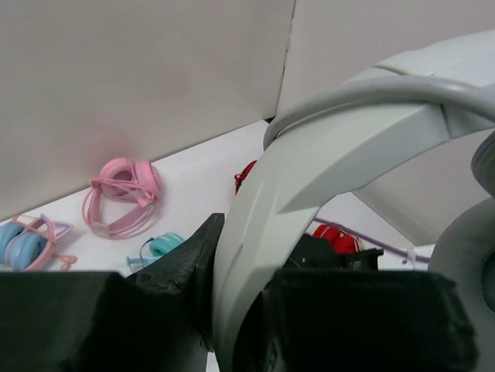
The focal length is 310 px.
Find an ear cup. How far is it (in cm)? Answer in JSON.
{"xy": [23, 249], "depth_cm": 61.1}
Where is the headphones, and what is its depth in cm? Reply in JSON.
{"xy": [126, 181], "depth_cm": 74.1}
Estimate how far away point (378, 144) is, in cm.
6.5
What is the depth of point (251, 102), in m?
1.02
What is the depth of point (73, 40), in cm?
56.4
